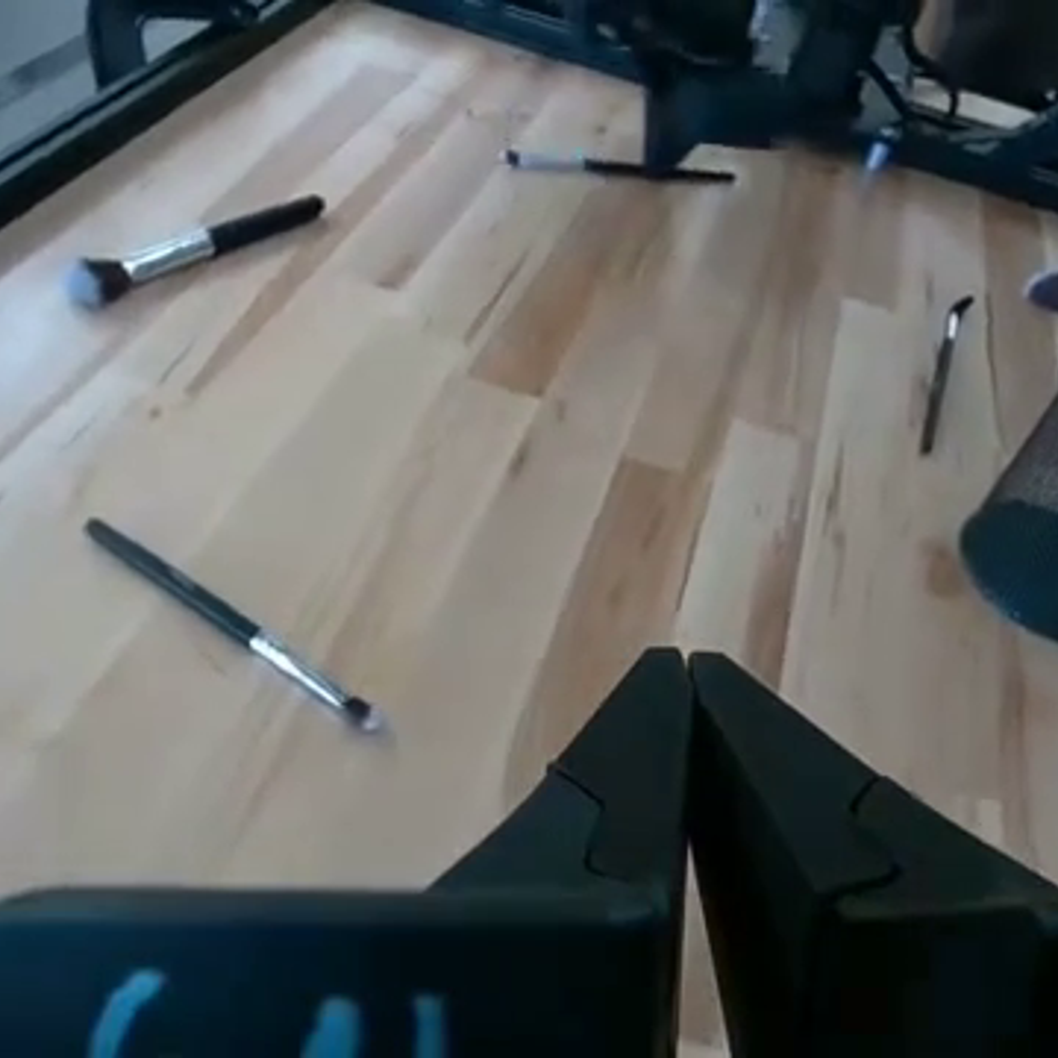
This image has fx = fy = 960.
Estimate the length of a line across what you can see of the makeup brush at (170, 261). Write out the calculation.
Actual size: about 12.6 cm
Edges: (69, 290), (309, 222)
Size in the image = sqrt((309 - 69)^2 + (290 - 222)^2) = 249 px
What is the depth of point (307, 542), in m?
0.364
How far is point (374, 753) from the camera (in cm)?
31.1
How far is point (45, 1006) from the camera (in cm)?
3.5
